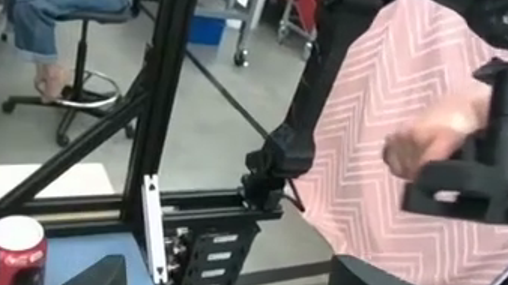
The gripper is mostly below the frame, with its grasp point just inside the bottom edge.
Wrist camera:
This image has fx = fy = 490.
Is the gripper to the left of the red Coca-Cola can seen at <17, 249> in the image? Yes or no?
No.
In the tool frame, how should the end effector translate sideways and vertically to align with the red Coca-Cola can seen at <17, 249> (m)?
0.188 m left; 0.179 m down.
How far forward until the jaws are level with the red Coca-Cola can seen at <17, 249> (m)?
0.366 m.
